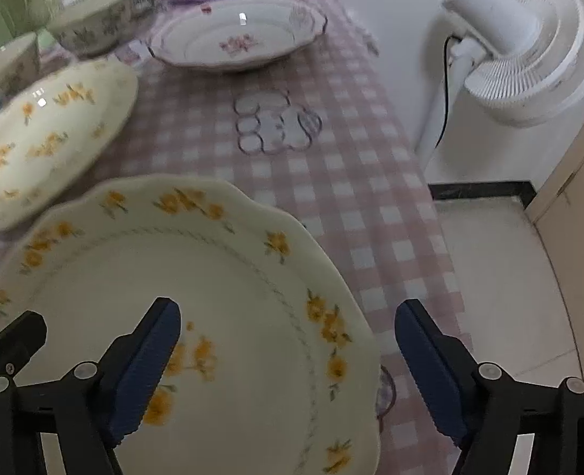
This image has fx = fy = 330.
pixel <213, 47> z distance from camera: 11.8 in
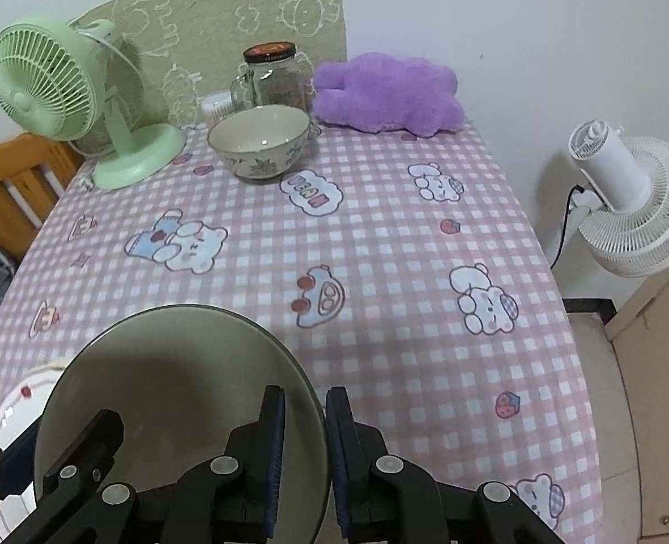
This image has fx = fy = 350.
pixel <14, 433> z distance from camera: 7.4 in
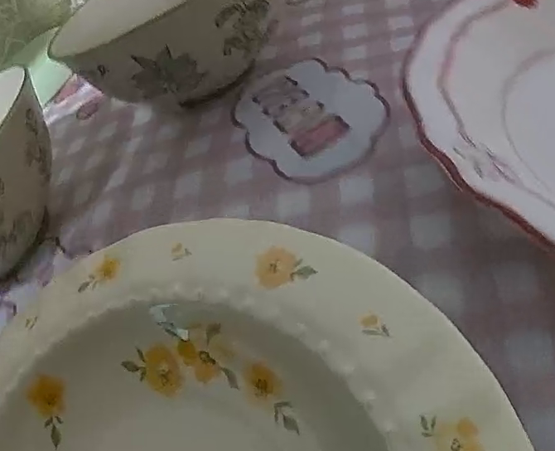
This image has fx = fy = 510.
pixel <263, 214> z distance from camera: 7.6 in
